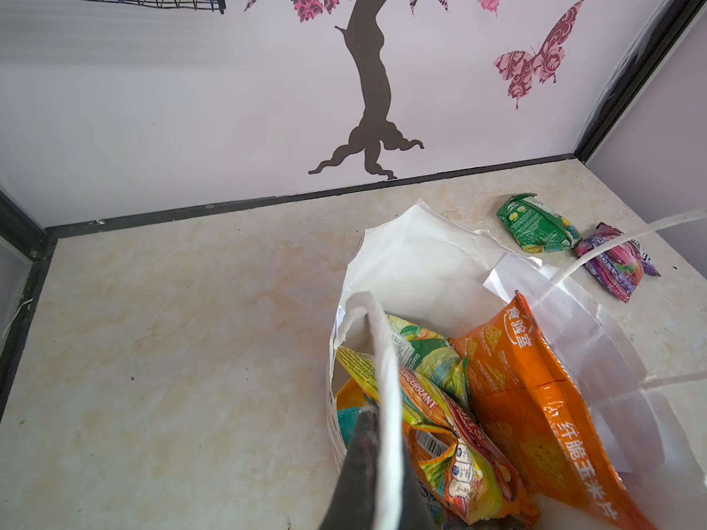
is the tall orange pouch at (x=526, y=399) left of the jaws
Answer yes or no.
No
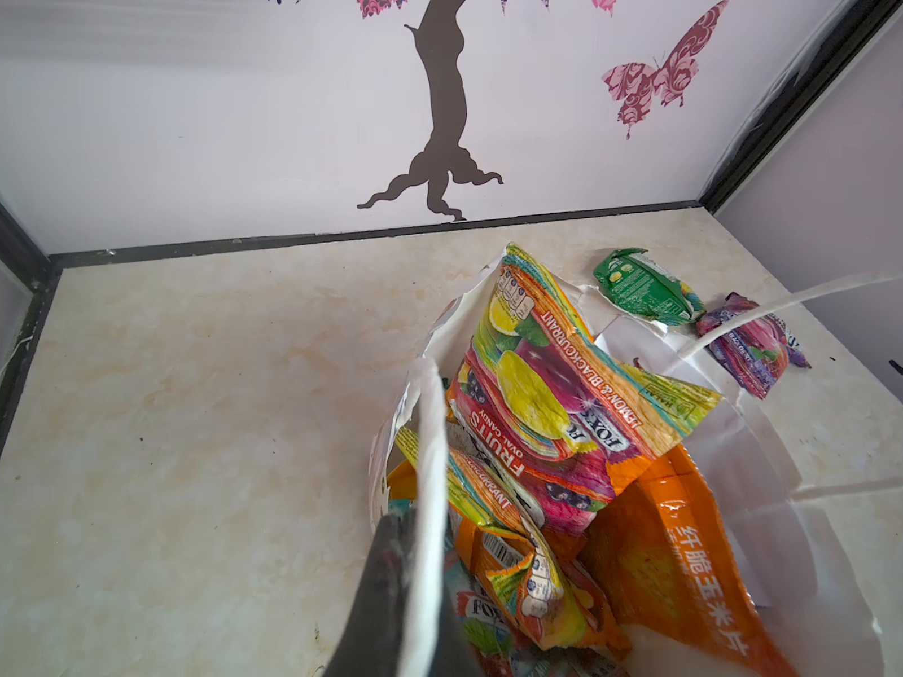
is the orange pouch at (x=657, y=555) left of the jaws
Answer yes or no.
No
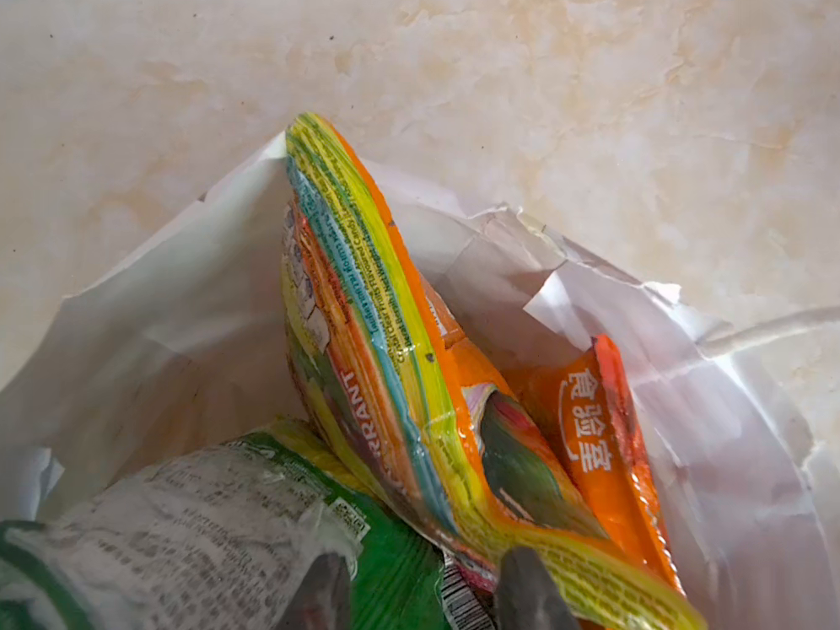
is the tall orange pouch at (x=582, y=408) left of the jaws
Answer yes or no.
No
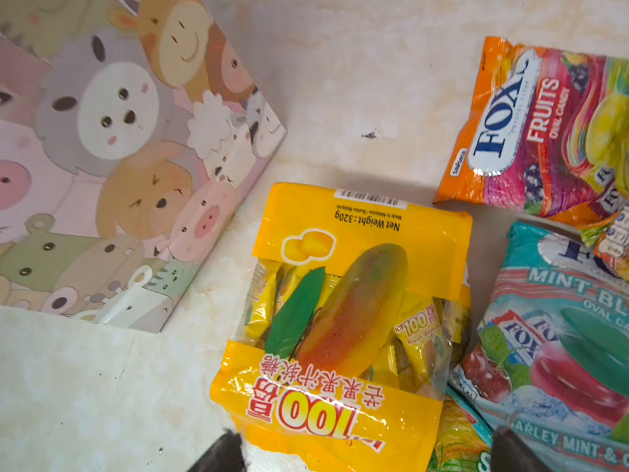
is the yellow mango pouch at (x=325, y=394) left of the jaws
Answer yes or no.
Yes
